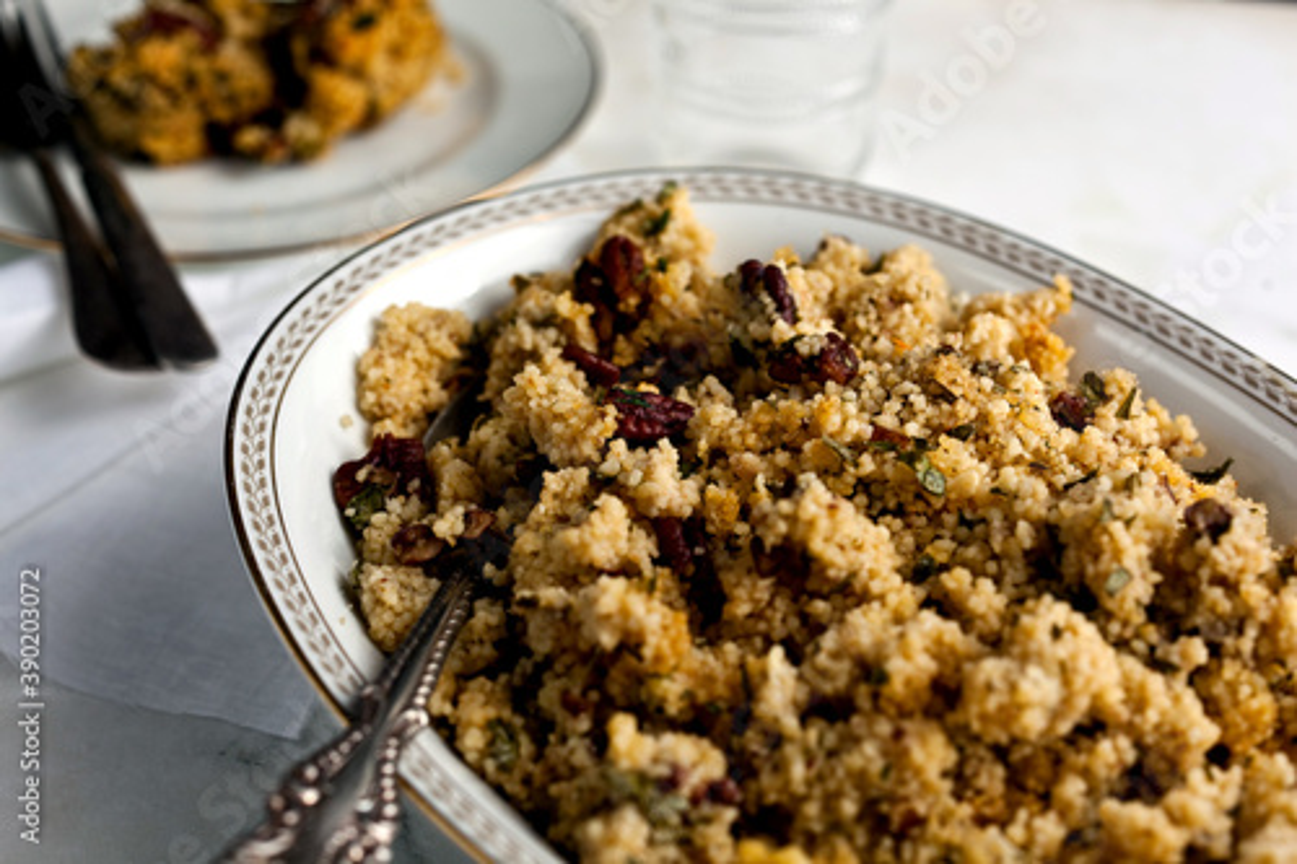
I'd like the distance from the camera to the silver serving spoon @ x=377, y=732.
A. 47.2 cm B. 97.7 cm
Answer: A.
